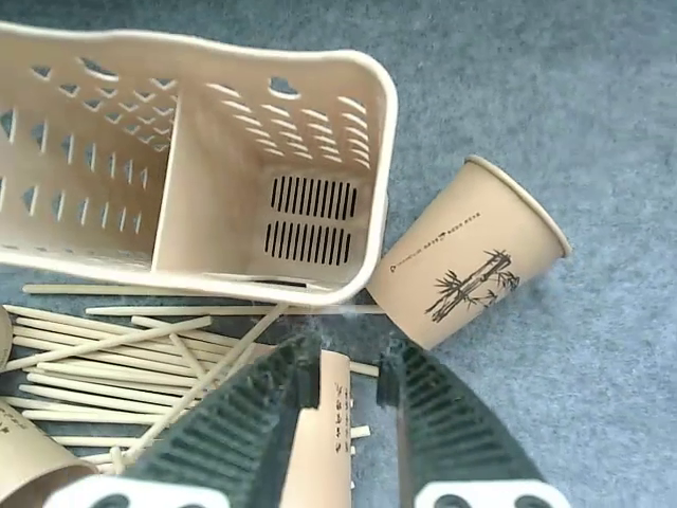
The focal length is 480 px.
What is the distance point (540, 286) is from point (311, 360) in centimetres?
21.0

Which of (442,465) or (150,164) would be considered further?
(150,164)

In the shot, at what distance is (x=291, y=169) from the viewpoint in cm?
29.2

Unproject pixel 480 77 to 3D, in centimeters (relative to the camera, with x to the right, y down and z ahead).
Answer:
(8.1, -11.0, 29.9)

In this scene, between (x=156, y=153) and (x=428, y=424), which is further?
(x=156, y=153)

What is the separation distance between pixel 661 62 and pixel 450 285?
0.661 feet

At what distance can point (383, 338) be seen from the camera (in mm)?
293

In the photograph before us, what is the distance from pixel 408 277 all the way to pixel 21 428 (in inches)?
9.01

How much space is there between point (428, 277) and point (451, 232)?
2.5cm

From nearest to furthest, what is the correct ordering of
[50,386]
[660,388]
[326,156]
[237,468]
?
[237,468], [326,156], [660,388], [50,386]

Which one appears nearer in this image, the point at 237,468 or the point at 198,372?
the point at 237,468

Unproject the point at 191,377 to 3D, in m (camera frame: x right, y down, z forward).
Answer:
(-0.098, 0.076, 0.296)

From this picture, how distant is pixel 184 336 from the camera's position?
0.978 ft

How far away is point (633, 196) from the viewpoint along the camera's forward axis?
28.7cm

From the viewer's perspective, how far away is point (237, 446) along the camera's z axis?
8.7 centimetres

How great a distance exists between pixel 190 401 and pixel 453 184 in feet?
0.666

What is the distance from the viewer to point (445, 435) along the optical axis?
9.0 centimetres

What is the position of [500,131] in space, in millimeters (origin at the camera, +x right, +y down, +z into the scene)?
(93, -76, 296)

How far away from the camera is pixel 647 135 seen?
11.37 inches

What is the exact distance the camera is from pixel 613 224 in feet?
0.942

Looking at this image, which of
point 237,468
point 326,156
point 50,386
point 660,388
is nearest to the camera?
point 237,468

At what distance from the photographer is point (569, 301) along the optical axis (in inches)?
11.26

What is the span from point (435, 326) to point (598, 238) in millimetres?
123
